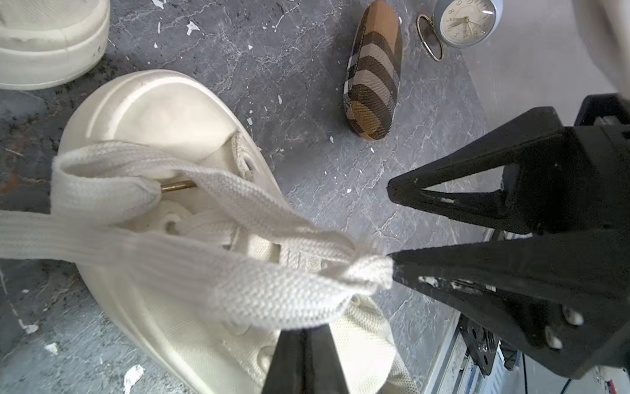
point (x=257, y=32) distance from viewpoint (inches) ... 9.2
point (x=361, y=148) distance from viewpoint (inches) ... 11.8
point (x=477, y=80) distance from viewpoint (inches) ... 23.5
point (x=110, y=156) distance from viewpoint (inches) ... 4.3
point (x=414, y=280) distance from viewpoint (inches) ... 5.1
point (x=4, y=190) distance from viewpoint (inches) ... 5.1
